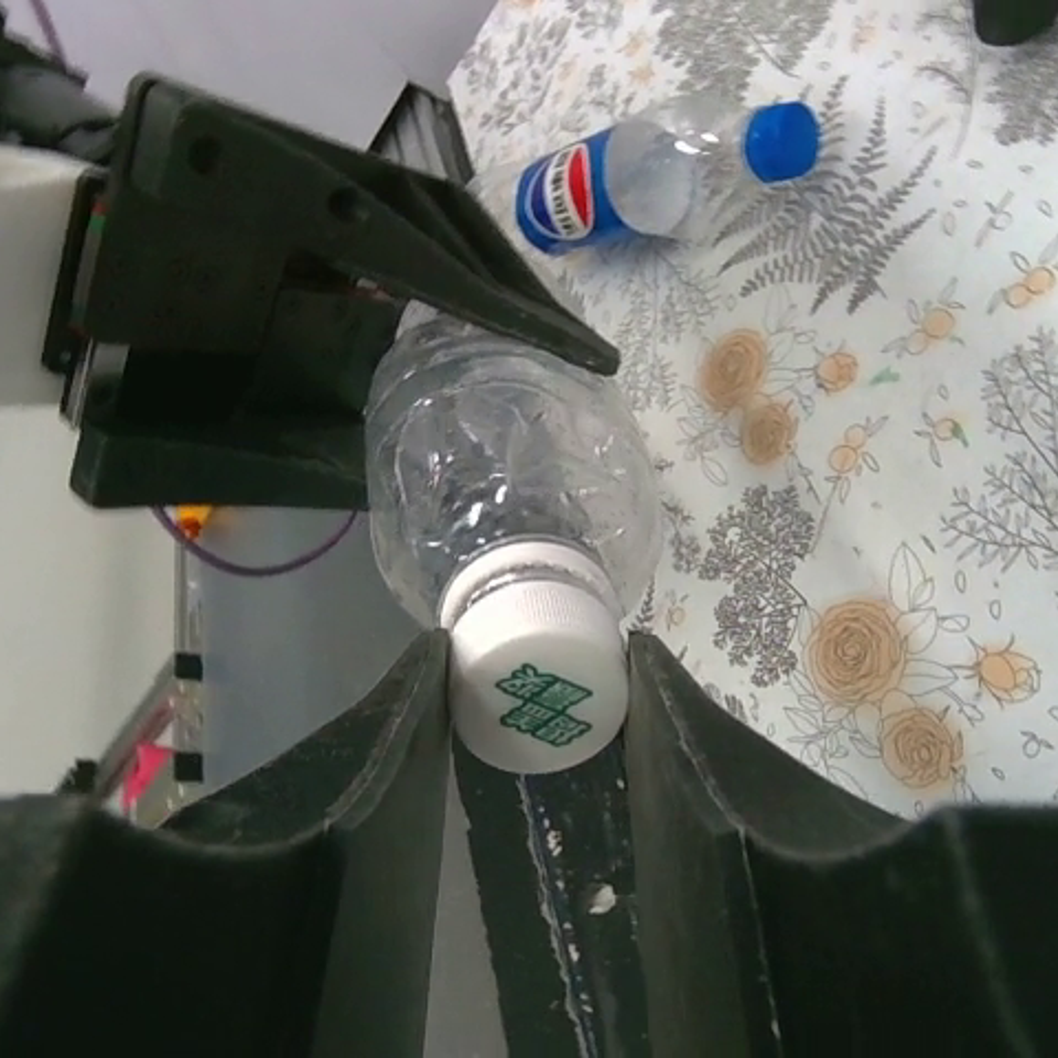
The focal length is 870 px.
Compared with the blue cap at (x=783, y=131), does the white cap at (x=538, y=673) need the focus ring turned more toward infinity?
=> no
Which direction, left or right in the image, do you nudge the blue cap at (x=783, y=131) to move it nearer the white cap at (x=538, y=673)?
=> left
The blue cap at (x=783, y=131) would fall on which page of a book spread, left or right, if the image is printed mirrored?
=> left
